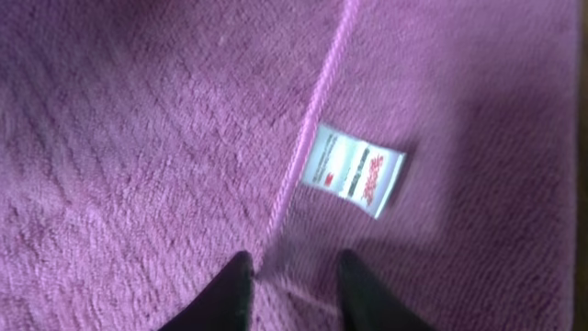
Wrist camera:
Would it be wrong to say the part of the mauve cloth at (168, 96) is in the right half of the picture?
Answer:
yes
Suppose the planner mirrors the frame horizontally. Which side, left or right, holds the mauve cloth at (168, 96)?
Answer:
right
